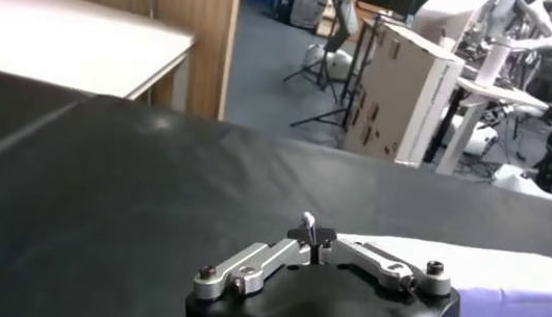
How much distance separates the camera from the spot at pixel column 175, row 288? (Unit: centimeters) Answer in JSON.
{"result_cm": 28.9}

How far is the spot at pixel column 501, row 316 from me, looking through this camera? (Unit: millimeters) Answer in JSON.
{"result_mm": 217}

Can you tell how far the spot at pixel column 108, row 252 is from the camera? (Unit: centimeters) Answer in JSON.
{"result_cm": 30.7}

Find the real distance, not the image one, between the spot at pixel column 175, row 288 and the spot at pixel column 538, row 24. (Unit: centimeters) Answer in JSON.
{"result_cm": 291.9}

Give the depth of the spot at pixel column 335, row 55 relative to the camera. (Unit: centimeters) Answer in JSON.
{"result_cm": 353.3}

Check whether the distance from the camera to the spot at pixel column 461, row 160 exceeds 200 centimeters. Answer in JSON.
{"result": true}

